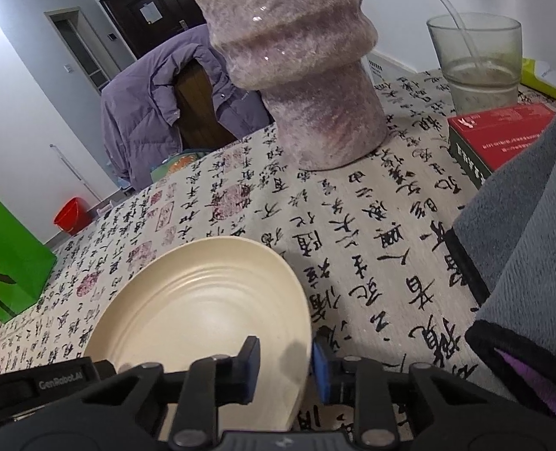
<question>What distance is the red box at (x=500, y=131) from the camera at?</question>
<answer>I'd say 0.193 metres.</answer>
<question>Give the 3D distance separating the plate at (x=203, y=311) and the folded grey towel at (x=551, y=260).</question>
<answer>Just about 0.204 metres.</answer>
<question>Depth to the folded grey towel at (x=551, y=260), please.</question>
<answer>0.094 metres.</answer>
<question>Measure the straight-line distance from the straw at (x=478, y=62) to the red box at (x=500, y=131).</question>
<answer>About 0.068 metres.</answer>
<question>Which of the spot at pixel (x=432, y=302) or the plate at (x=203, y=311) is the shorter distance from the camera?</question>
<answer>The spot at pixel (x=432, y=302) is in front.</answer>
<question>Checking: how far is the spot at pixel (x=499, y=153) from my camera right now?</question>
<answer>Around 0.178 metres.</answer>
<question>Along the viewing direction, how far away is the straw at (x=478, y=62)?</question>
<answer>About 0.205 metres.</answer>
